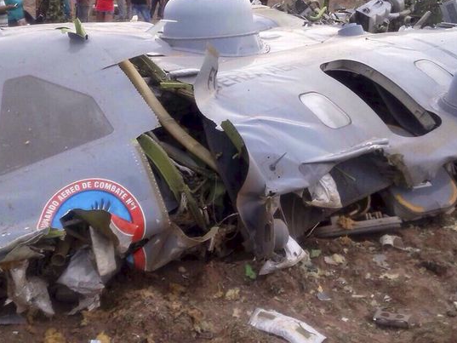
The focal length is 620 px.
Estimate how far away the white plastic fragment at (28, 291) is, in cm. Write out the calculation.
Opposite edges: (26, 260), (26, 313)
Actual span ≈ 30.5 cm
Apparent span = 313 - 260 = 53 px
Depth = focal length · actual span / apparent span = 620 · 30.5 / 53 = 356.8 cm
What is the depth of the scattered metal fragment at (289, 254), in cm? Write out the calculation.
Opposite edges: (294, 239), (259, 275)
Actual span ≈ 34.8 cm
Apparent span = √((294 - 259)² + (275 - 239)²) = 50 px
Depth = focal length · actual span / apparent span = 620 · 34.8 / 50 = 431.5 cm
